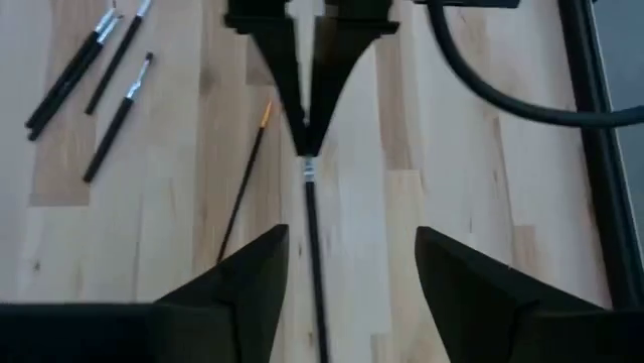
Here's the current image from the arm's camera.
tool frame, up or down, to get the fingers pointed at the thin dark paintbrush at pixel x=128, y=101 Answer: Up
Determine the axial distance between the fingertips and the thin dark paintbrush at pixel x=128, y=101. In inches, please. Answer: About 8.1 in
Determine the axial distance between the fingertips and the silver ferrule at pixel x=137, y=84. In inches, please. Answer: About 8.5 in
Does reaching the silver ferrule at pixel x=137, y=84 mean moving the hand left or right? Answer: Left
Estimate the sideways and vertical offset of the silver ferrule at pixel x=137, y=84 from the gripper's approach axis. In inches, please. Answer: Left by 7.2 in and up by 1.4 in
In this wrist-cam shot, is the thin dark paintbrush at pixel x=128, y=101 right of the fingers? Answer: No
